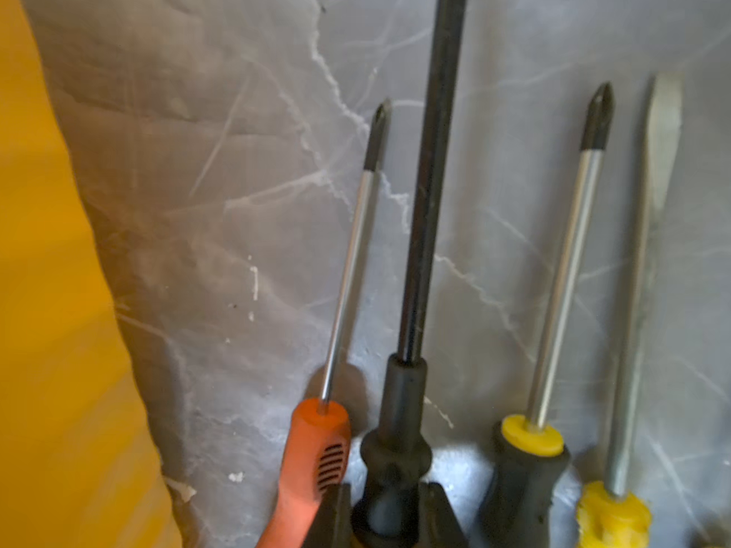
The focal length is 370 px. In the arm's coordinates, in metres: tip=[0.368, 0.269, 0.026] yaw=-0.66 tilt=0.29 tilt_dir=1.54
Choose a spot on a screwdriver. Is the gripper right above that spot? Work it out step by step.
Screwdriver: at (318, 435)
Going straight down, the gripper lands at: (370, 503)
Gap right in the picture ≈ -0.013 m
Gap up in the picture ≈ 0.017 m
Picture right, in the arm's axes = (cos(yaw), sin(yaw)) = (cos(-0.66), sin(-0.66)) = (0.790, -0.613)
Picture up, in the arm's axes = (-sin(yaw), cos(yaw)) = (0.613, 0.790)
Move = gap right * picture right + gap up * picture up = -0.013 * (0.790, -0.613) + 0.017 * (0.613, 0.790) = (0.000, 0.021) m
Goal = tip + move = (0.368, 0.269) + (0.000, 0.021) = (0.368, 0.290) m
Distance to move = sqrt(0.000^2 + 0.021^2) = 0.021 m
Lined up (within 0.02 m)? 0.021 >= 0.02, so no
